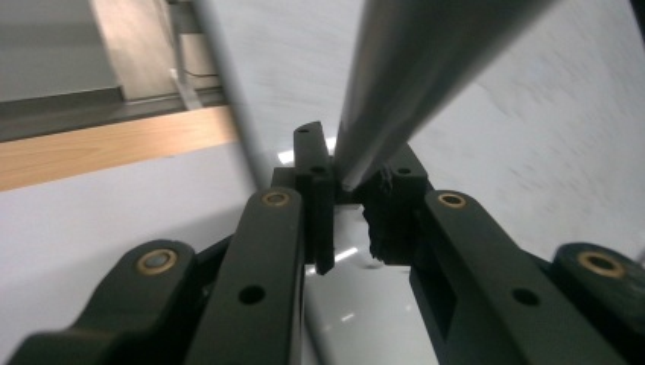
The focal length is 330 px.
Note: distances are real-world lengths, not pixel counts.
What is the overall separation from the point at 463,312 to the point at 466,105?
0.135 meters

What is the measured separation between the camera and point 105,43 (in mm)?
1290

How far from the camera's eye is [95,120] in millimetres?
1332

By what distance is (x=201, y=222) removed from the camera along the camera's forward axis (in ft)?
0.798

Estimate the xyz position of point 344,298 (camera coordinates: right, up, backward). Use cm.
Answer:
(0.8, -4.2, -12.0)

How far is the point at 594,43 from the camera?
0.840 ft

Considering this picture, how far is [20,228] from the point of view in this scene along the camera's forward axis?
0.217 meters

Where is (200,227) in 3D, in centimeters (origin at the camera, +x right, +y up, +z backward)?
(-8.9, -3.2, -24.0)

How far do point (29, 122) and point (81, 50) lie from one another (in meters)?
0.336

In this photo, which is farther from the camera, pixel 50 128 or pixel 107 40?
pixel 107 40

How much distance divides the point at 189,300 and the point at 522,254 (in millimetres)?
63

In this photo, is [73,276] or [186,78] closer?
[73,276]

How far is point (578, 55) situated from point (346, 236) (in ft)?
0.809

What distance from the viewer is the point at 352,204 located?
105 millimetres

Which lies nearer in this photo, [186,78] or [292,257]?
[292,257]

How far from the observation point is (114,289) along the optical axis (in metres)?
0.055

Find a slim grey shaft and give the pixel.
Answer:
(411, 69)

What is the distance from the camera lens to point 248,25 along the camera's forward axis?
0.118 m
